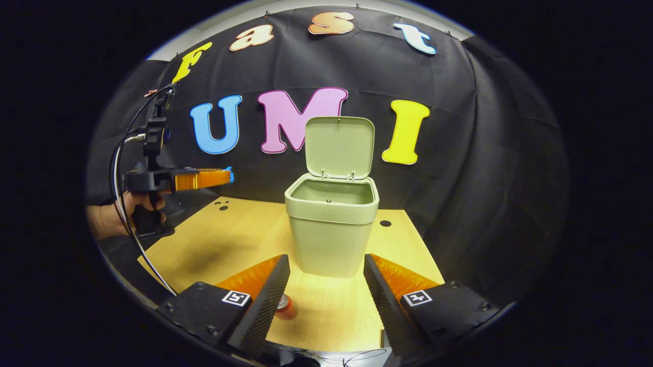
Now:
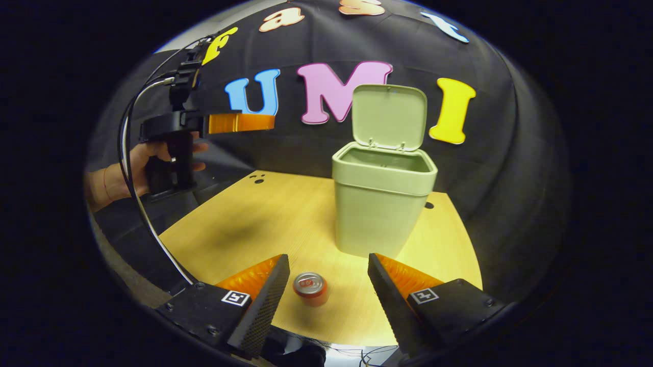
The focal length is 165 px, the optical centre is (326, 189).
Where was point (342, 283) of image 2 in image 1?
[307, 299]
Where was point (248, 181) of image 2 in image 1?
[213, 207]
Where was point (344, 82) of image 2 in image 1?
[300, 111]
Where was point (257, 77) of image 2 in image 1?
[220, 103]
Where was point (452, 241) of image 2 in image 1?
[411, 255]
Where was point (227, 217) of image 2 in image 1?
[198, 244]
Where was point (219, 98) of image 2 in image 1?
[185, 122]
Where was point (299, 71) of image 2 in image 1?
[259, 99]
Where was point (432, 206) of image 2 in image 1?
[390, 223]
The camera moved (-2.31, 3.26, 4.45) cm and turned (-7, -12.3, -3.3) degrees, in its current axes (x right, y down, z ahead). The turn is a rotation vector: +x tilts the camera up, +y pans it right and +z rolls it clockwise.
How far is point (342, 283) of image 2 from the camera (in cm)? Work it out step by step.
Match in image 1: (307, 299)
Lens distortion: too large to triangulate
Estimated depth: about 31.3 cm
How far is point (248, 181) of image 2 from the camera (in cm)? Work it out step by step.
Match in image 1: (213, 207)
Lens distortion: too large to triangulate
Estimated depth: about 84.2 cm
